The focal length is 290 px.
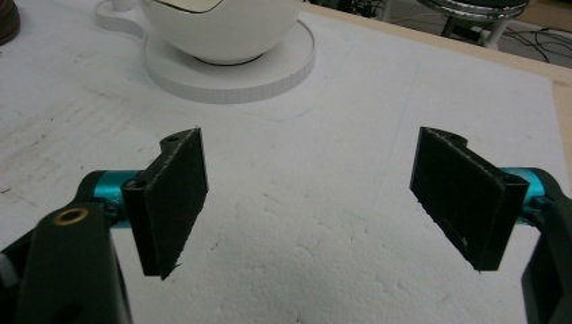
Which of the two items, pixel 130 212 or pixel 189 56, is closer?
pixel 130 212

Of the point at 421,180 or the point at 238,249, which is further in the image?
the point at 238,249

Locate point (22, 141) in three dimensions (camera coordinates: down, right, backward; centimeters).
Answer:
(-1.5, -18.8, -20.8)

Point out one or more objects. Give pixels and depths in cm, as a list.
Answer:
- bowl (223, 27): 20.7 cm

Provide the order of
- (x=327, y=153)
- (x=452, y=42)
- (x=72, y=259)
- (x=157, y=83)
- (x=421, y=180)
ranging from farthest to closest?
(x=452, y=42) > (x=157, y=83) > (x=327, y=153) > (x=421, y=180) > (x=72, y=259)

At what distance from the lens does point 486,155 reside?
0.717 ft

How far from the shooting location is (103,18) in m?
0.316

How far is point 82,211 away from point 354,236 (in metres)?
0.138

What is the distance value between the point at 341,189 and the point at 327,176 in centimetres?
1.4

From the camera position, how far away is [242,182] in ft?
0.632

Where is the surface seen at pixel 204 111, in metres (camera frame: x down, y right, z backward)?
(-0.041, -0.066, -0.237)

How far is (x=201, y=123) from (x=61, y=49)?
0.618ft

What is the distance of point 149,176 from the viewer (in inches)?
3.01

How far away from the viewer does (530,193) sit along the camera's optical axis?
0.254 ft

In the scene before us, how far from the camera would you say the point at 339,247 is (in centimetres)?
16.6

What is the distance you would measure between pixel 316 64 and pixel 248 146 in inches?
5.10

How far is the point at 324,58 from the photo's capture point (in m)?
0.299

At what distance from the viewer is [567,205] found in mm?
73
